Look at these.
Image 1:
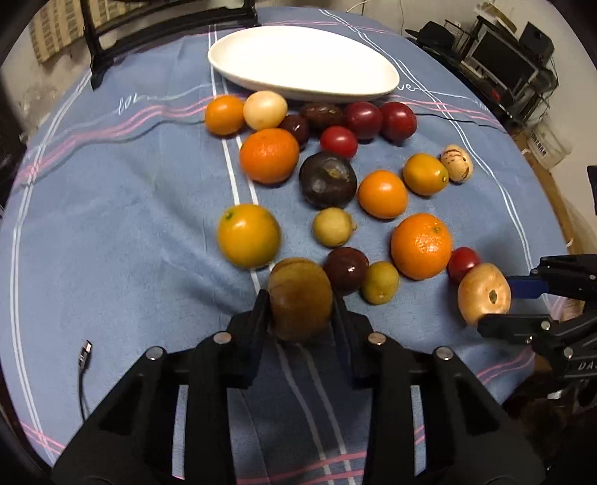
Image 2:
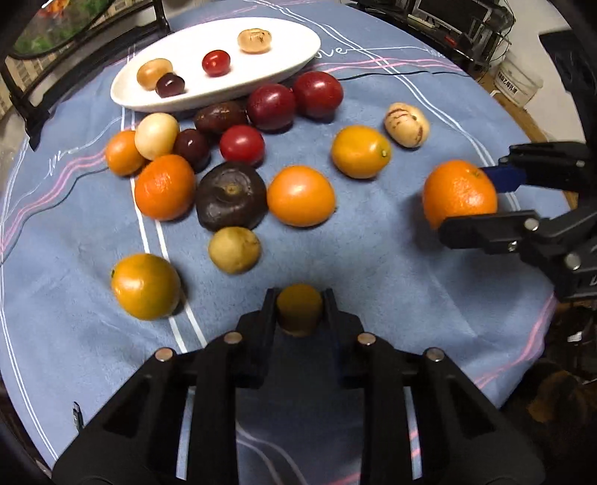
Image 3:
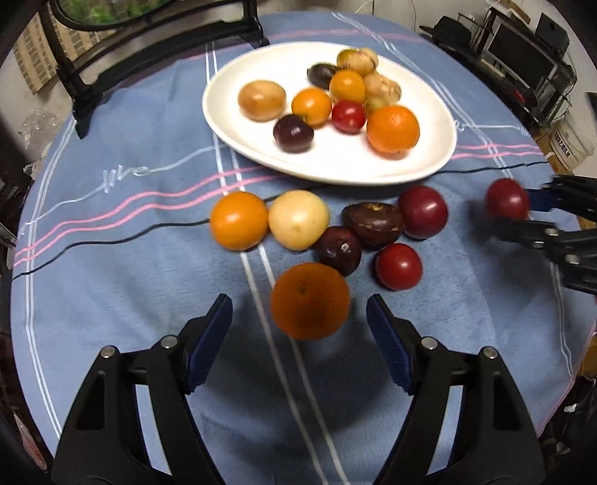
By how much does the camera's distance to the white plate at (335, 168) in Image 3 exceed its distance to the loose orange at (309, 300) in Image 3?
61 mm, approximately.

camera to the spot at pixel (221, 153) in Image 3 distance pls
Around 183 mm.

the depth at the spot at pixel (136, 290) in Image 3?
It's about 136 mm away.

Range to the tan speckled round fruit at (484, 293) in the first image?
113 mm, roughly.

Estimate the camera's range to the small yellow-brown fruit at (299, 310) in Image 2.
The depth is 106 mm.

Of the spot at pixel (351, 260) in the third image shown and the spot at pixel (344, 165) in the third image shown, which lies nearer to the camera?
I'd say the spot at pixel (351, 260) in the third image shown.

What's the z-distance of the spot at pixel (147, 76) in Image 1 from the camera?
224 mm or so.

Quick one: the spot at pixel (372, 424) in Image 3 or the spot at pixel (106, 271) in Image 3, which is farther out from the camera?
The spot at pixel (106, 271) in Image 3 is more distant.

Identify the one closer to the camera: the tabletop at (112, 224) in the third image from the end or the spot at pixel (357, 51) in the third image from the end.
The tabletop at (112, 224) in the third image from the end is the nearer one.

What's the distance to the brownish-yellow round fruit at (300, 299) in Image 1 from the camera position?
Depth: 106 mm.

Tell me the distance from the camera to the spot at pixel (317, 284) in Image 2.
129 mm or so.

